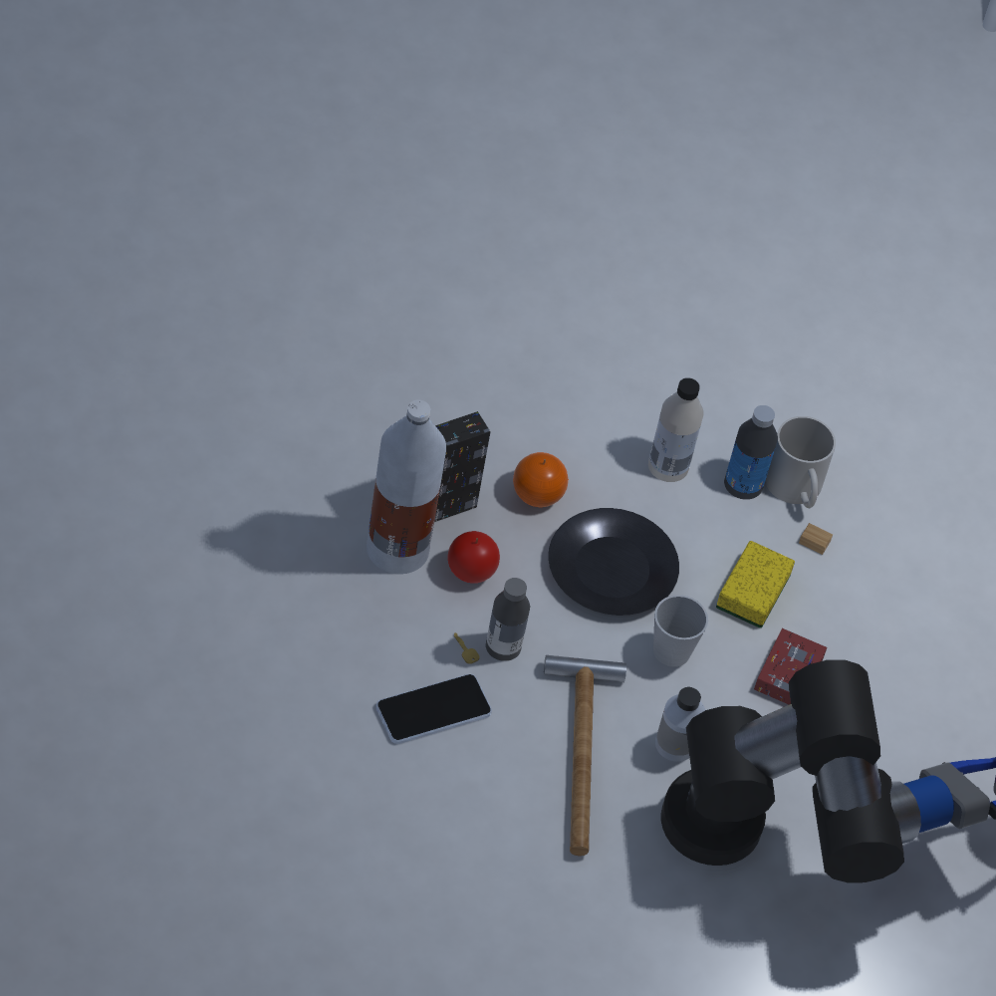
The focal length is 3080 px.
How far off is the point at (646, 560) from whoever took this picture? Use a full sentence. The range from the camera to the point at (646, 560) is 431 centimetres.
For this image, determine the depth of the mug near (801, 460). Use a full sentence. In this image, the depth of the mug near (801, 460) is roughly 433 centimetres.
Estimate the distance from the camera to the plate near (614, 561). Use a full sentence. Seen from the camera, the plate near (614, 561) lies at a depth of 431 centimetres.
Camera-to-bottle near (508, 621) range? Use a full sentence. As far as I can tell, the bottle near (508, 621) is 411 centimetres from the camera.
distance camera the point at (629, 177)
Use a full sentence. Relative to the camera, the point at (629, 177) sits at a depth of 476 centimetres.
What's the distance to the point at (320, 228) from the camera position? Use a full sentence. The camera is separated from the point at (320, 228) by 462 centimetres.
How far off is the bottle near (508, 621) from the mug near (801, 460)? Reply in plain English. Straight-line distance, the mug near (801, 460) to the bottle near (508, 621): 52 centimetres.
